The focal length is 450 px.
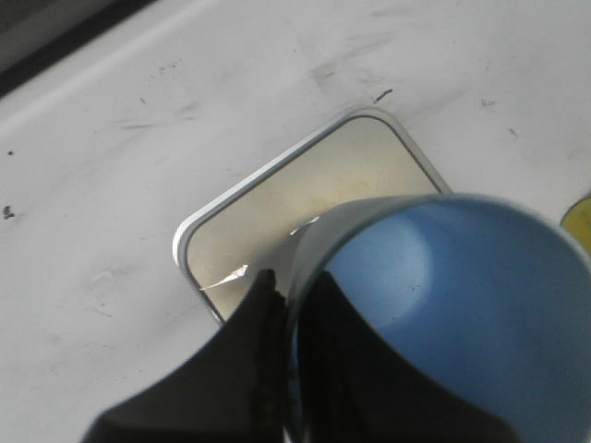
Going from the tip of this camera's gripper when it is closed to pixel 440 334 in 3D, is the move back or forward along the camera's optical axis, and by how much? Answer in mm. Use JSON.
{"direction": "forward", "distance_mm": 41}

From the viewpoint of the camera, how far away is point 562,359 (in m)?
0.126

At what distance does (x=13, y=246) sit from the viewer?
255 millimetres

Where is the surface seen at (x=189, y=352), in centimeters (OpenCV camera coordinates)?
(-5.9, 8.4, 25.6)

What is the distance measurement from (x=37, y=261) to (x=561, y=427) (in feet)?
0.833

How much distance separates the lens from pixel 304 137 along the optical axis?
272 mm

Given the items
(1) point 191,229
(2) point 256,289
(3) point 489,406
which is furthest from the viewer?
(1) point 191,229

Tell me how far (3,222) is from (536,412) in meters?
0.267

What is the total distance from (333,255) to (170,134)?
0.146 m

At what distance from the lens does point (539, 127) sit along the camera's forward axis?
0.286 meters

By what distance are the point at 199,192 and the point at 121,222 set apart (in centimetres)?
4.7

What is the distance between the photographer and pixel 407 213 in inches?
6.73

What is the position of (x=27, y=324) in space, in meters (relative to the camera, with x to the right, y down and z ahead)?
(-0.147, 0.066, 0.251)

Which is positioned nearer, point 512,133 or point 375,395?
point 375,395

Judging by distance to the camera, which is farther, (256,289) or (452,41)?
(452,41)

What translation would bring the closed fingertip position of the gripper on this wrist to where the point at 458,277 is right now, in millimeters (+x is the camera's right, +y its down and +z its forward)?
(56, -7, 42)

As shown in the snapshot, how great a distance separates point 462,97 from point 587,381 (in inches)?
7.92

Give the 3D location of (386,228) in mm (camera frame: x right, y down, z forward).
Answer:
(35, 10, 174)

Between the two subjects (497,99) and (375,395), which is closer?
(375,395)

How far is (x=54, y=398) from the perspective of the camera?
248 mm

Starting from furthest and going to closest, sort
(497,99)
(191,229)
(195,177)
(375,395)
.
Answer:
(497,99)
(195,177)
(191,229)
(375,395)

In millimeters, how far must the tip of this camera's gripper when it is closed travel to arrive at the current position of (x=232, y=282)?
113

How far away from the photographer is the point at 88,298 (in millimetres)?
255

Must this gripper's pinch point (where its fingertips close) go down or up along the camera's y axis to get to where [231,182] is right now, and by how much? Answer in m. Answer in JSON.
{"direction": "up", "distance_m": 0.045}

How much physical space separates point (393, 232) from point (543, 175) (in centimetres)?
16.1

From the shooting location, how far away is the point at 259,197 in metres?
0.228

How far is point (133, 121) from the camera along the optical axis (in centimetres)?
26.7
